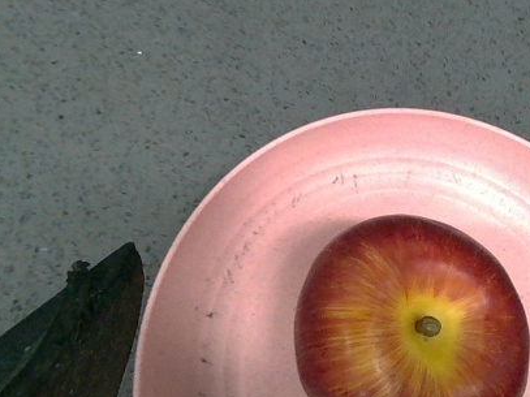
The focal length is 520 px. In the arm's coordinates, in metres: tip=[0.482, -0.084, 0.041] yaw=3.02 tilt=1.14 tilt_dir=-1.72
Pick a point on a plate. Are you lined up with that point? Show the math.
Plate: pixel (254, 281)
Going straight down, the gripper lands at: (322, 359)
Error right in the picture ≈ -0.023 m
Error up in the picture ≈ 0.045 m
Picture right, in the arm's axes = (cos(yaw), sin(yaw)) = (cos(3.02), sin(3.02)) = (-0.993, 0.121)
Picture up, in the arm's axes = (-sin(yaw), cos(yaw)) = (-0.121, -0.993)
Move = error right × picture right + error up × picture up = -0.023 × (-0.993, 0.121) + 0.045 × (-0.121, -0.993) = (0.017, -0.047) m
New position = tip + move = (0.482, -0.084) + (0.017, -0.047) = (0.499, -0.131) m
Length of the move = √(0.017² + (-0.047)²) = 0.050 m
Lined up (within 0.02 m)? 0.050 ≥ 0.02, so no
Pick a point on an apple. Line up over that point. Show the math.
Apple: pixel (412, 335)
Going straight down, the gripper lands at: (322, 359)
Error right in the picture ≈ 0.027 m
Error up in the picture ≈ 0.005 m
Picture right, in the arm's axes = (cos(yaw), sin(yaw)) = (cos(3.02), sin(3.02)) = (-0.993, 0.121)
Picture up, in the arm's axes = (-sin(yaw), cos(yaw)) = (-0.121, -0.993)
Move = error right × picture right + error up × picture up = 0.027 × (-0.993, 0.121) + 0.005 × (-0.121, -0.993) = (-0.027, -0.002) m
New position = tip + move = (0.482, -0.084) + (-0.027, -0.002) = (0.455, -0.086) m
Length of the move = √((-0.027)² + (-0.002)²) = 0.027 m
Lined up to begin with (within 0.02 m)? 0.027 ≥ 0.02, so no
